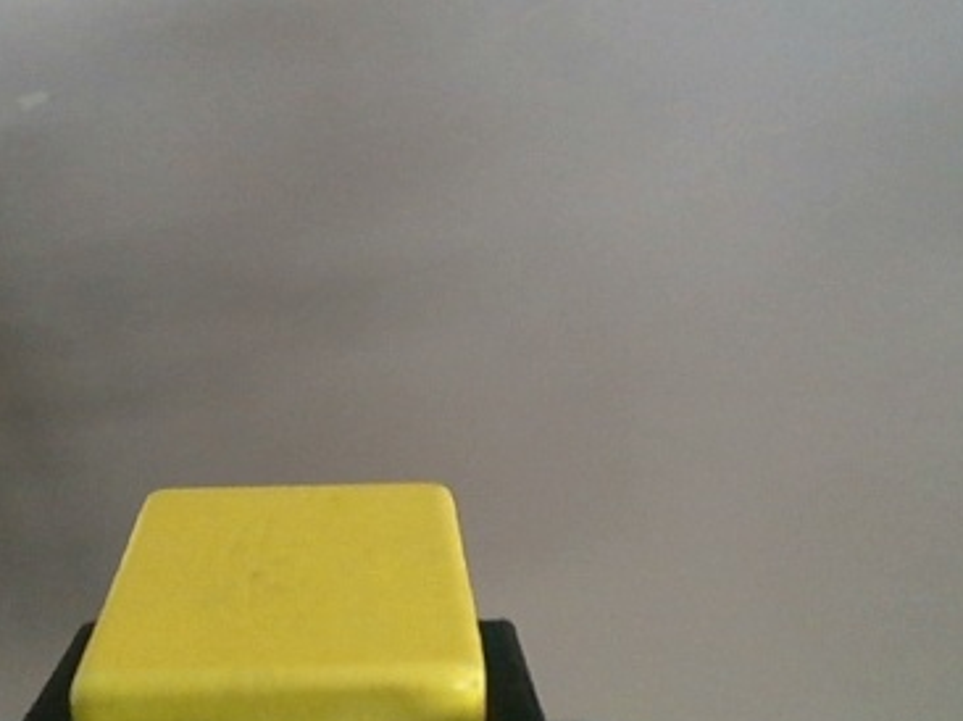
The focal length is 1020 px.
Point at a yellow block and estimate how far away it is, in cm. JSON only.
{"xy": [280, 693], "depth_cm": 12.4}
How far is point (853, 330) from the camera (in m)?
0.398
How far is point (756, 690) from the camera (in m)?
0.475
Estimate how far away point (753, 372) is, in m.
0.410
